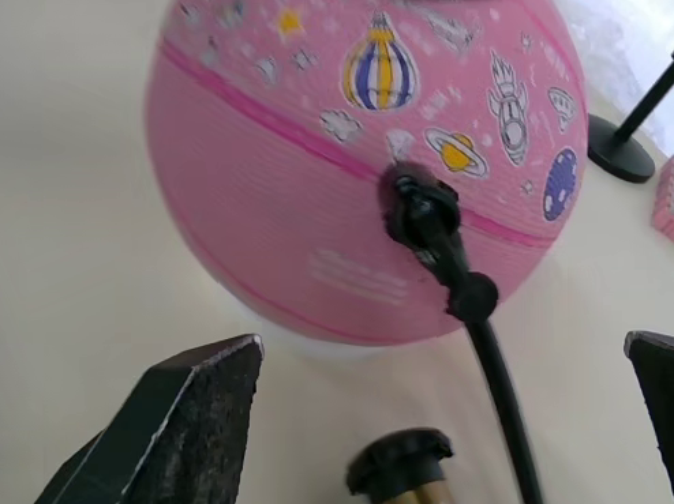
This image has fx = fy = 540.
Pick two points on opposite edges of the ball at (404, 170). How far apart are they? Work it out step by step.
Physical size: about 15.0 cm
Endpoints: (156, 170), (583, 170)
Apparent size = 583 - 156 = 427 px
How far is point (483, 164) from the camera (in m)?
0.17
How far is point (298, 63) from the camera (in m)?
0.15
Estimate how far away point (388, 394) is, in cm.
24.6
